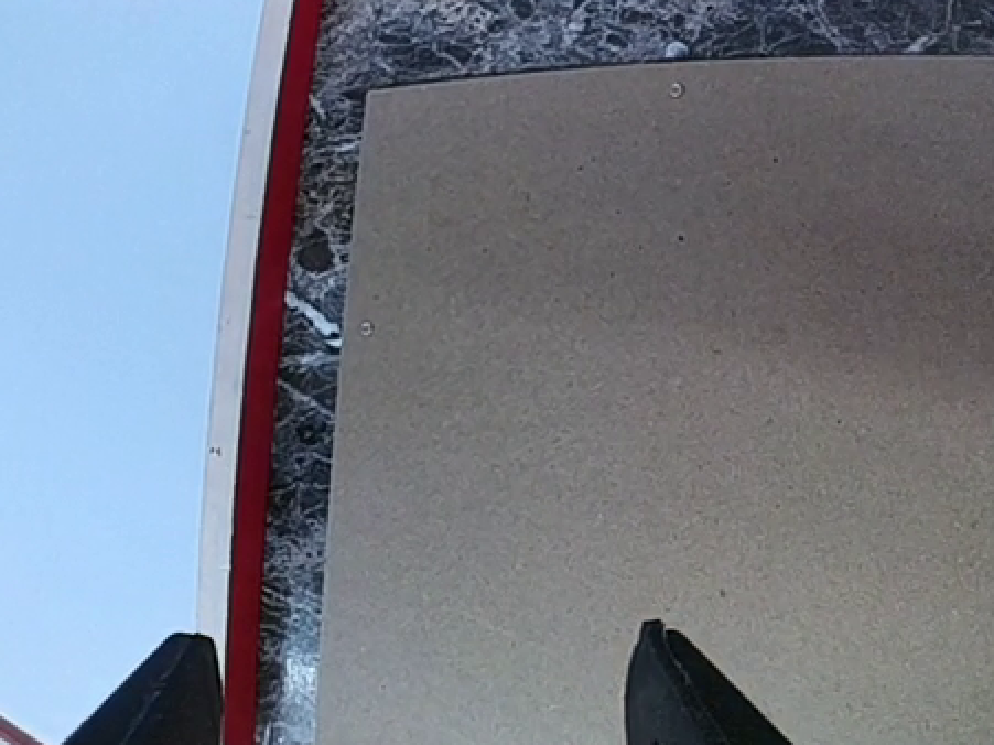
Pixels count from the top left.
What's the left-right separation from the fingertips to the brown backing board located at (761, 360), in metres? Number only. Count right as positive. 0.100
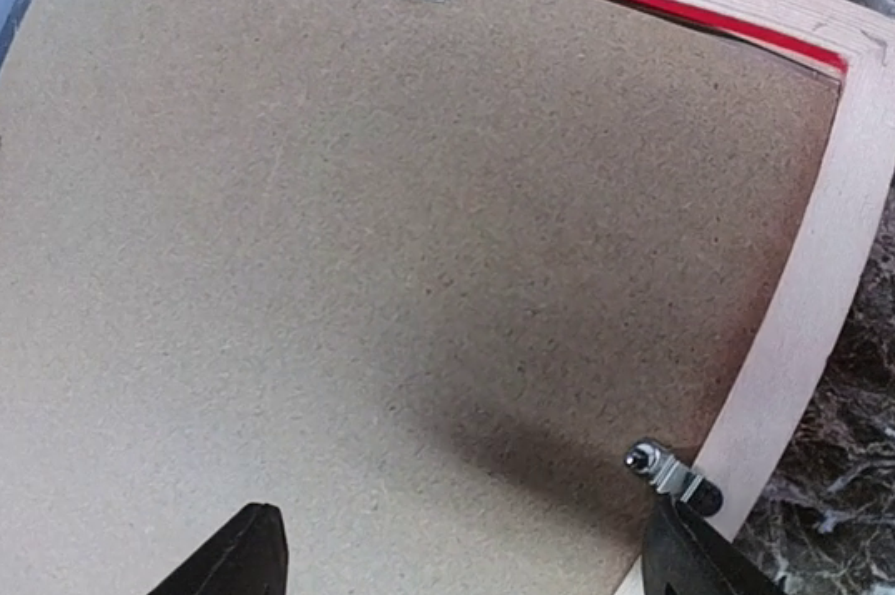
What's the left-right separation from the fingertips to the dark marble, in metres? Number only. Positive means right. 0.097
